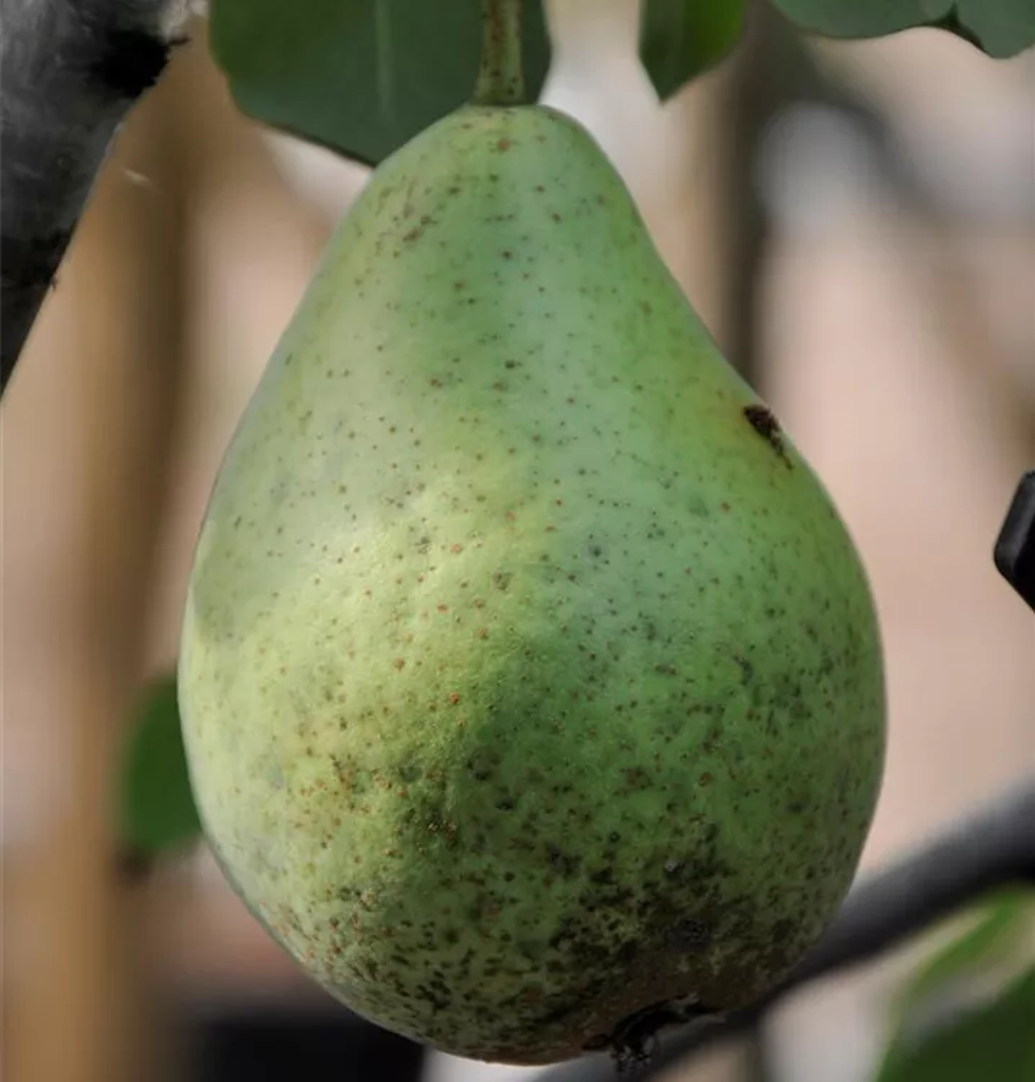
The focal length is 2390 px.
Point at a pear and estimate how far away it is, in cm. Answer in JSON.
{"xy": [525, 625], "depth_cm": 22.2}
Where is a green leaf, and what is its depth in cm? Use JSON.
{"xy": [156, 778], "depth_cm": 34.6}
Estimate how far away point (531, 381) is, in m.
0.24
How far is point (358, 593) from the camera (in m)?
0.23
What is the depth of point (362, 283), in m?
0.25
